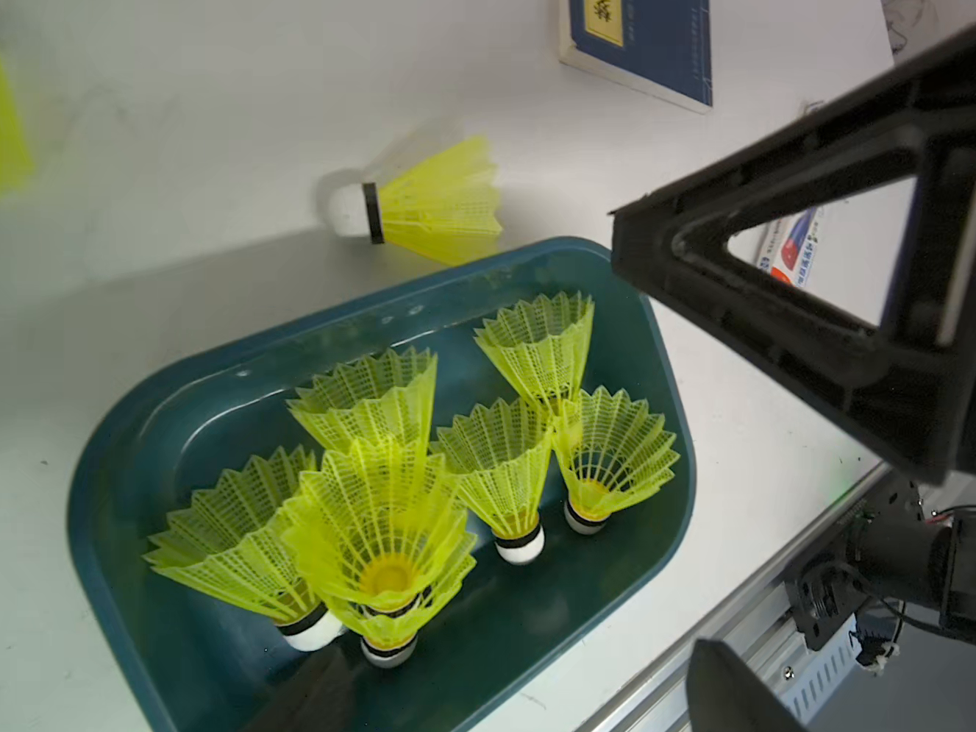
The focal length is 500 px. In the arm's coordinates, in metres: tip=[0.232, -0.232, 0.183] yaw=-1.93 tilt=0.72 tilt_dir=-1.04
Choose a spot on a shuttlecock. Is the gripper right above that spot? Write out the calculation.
Shuttlecock: pixel (615, 455)
Spot straight below the gripper: (383, 538)
Gap right in the picture ~ 0.114 m
Gap up in the picture ~ 0.028 m
Picture right, in the arm's axes = (cos(yaw), sin(yaw)) = (cos(-1.93), sin(-1.93)) = (-0.352, -0.936)
Picture up, in the arm's axes = (-sin(yaw), cos(yaw)) = (0.936, -0.352)
Move = gap right * picture right + gap up * picture up = 0.114 * (-0.352, -0.936) + 0.028 * (0.936, -0.352) = (-0.014, -0.117) m
New position = tip + move = (0.232, -0.232) + (-0.014, -0.117) = (0.218, -0.349) m
Length of the move = sqrt((-0.014)**2 + (-0.117)**2) = 0.118 m
Lined up (within 0.02 m)? 0.118 >= 0.02, so no
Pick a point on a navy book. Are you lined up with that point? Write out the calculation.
Navy book: pixel (635, 17)
Spot straight below the gripper: (383, 538)
Gap right in the picture ~ 0.166 m
Gap up in the picture ~ 0.294 m
Picture right, in the arm's axes = (cos(yaw), sin(yaw)) = (cos(-1.93), sin(-1.93)) = (-0.352, -0.936)
Picture up, in the arm's axes = (-sin(yaw), cos(yaw)) = (0.936, -0.352)
Move = gap right * picture right + gap up * picture up = 0.166 * (-0.352, -0.936) + 0.294 * (0.936, -0.352) = (0.217, -0.259) m
New position = tip + move = (0.232, -0.232) + (0.217, -0.259) = (0.449, -0.491) m
Length of the move = sqrt(0.217**2 + (-0.259)**2) = 0.338 m
Lined up (within 0.02 m)? 0.338 >= 0.02, so no
